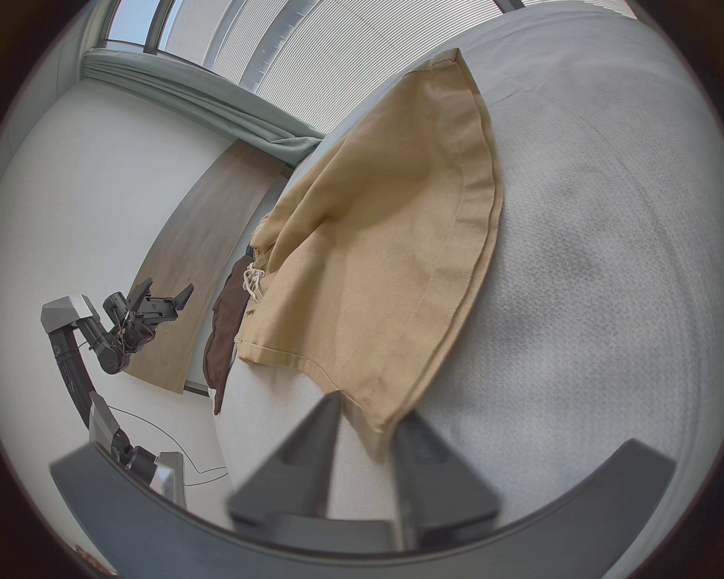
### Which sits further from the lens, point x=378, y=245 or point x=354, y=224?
Point x=354, y=224.

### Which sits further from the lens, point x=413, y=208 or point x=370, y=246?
Point x=370, y=246.

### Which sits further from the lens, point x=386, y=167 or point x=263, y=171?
Point x=263, y=171.

